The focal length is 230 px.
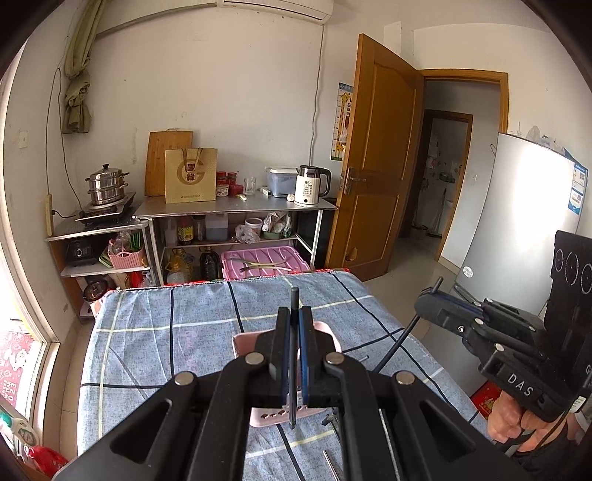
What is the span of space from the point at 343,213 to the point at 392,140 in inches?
26.55

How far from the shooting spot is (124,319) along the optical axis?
43.3 centimetres

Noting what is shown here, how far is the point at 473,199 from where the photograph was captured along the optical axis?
2.03 meters

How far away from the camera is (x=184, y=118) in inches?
47.09

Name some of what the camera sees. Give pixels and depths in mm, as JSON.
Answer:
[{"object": "checked-cloth desk", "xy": [155, 333], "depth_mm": 426}, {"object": "steel shelves", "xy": [237, 207], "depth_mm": 1225}, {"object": "pink utensil holder", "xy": [265, 418], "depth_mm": 291}]

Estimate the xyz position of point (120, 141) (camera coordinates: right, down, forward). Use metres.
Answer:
(-1.163, -0.762, 1.062)

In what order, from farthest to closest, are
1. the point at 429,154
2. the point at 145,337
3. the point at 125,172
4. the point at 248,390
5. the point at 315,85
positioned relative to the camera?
the point at 429,154
the point at 315,85
the point at 125,172
the point at 145,337
the point at 248,390

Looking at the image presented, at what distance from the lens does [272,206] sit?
51.60 inches

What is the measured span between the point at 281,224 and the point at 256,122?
78.2 centimetres

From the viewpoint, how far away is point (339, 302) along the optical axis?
61.7 cm

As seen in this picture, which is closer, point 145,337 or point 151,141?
point 145,337

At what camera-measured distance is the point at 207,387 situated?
0.07 m

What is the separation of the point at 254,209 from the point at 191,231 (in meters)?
0.54

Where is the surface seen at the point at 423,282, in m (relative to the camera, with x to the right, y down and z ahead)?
(1.401, 0.294, 2.136)

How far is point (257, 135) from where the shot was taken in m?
1.45

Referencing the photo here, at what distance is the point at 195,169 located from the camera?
116.0cm

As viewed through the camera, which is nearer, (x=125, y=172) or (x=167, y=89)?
(x=167, y=89)

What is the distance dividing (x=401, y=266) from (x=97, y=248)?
2.79m
